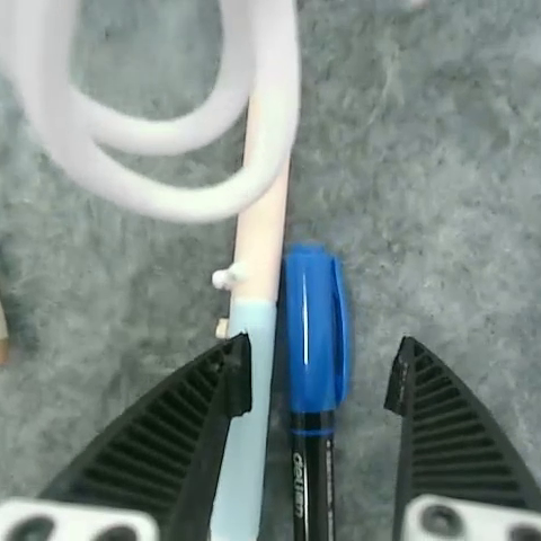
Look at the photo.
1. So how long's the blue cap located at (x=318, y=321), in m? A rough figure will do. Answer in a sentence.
The longest side of the blue cap located at (x=318, y=321) is approximately 0.04 m.
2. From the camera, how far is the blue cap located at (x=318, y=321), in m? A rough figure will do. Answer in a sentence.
Relative to the camera, the blue cap located at (x=318, y=321) sits at a depth of 0.13 m.
